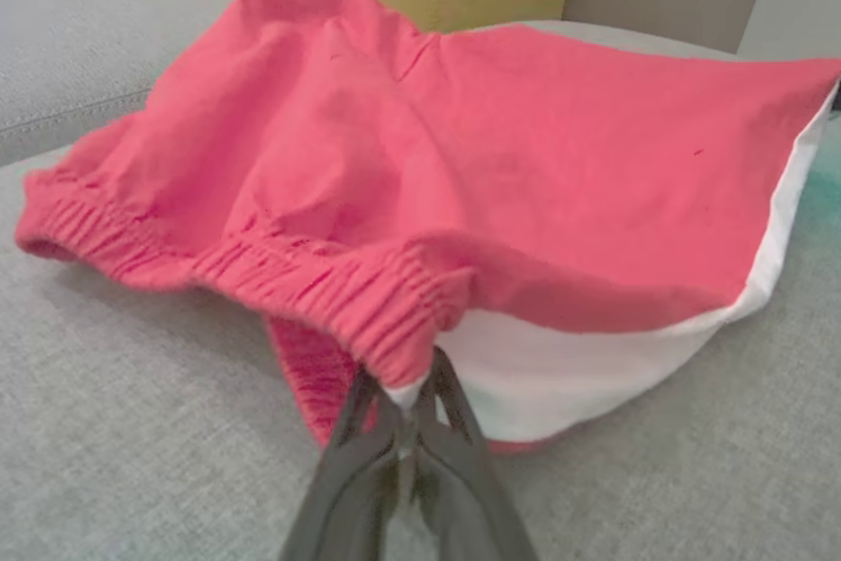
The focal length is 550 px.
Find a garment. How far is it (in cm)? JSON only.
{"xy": [505, 193], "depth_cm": 21.0}
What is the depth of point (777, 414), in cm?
15.4
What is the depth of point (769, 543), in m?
0.126
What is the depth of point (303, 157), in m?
0.152
